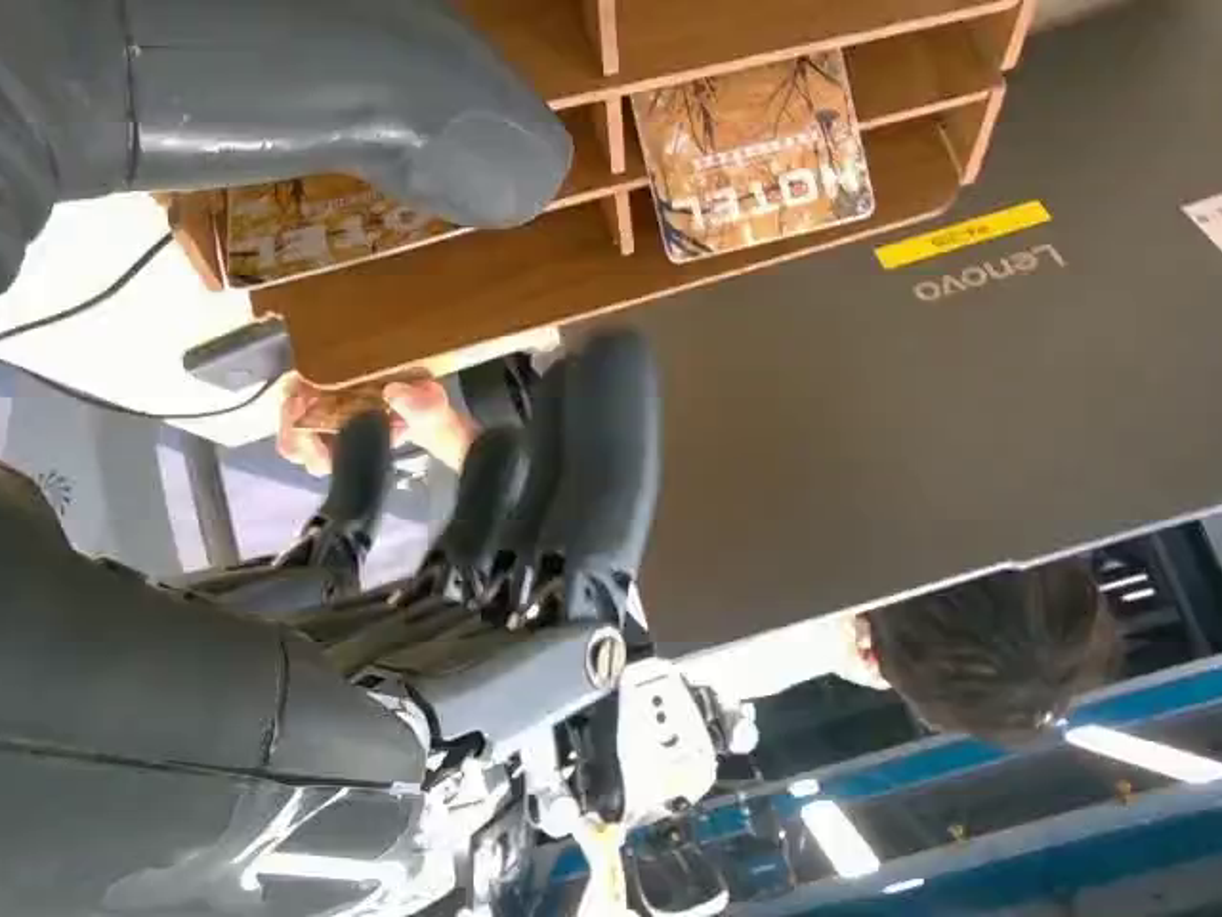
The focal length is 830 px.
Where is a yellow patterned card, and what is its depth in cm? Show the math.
Location: (749, 132)
Edge pixels: (652, 180), (857, 132)
Apparent size = √((857 - 652)² + (180 - 132)²) = 211 px
True size ≈ 5.5 cm
Depth = focal length × true size / apparent size = 830 × 5.5 / 211 = 21.6 cm
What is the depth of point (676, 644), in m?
0.294
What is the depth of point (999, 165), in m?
0.379
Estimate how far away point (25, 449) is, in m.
1.100
